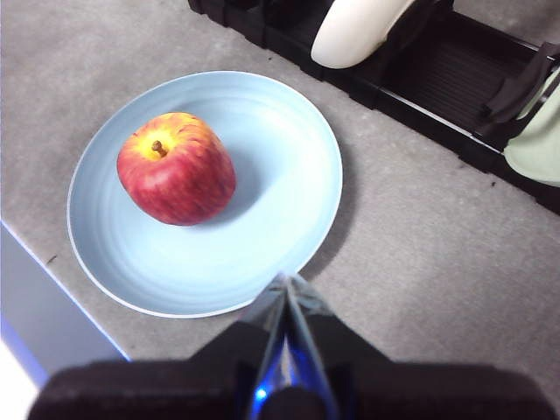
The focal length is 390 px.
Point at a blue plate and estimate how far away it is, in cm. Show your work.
Pixel: (206, 269)
Endpoints: (86, 271), (321, 114)
Size in the image = sqrt((321 - 86)**2 + (271 - 114)**2) = 283 px
Real size ~ 20.0 cm
Distance = focal length * real size / size in the image = 390 * 20.0 / 283 = 27.6 cm
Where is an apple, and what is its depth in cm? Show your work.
Pixel: (173, 164)
Endpoints: (144, 125), (210, 217)
Size in the image = sqrt((210 - 144)**2 + (217 - 125)**2) = 113 px
Real size ~ 7.4 cm
Distance = focal length * real size / size in the image = 390 * 7.4 / 113 = 25.5 cm
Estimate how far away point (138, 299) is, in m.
0.26
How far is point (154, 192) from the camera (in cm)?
24.1
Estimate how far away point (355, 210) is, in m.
0.29
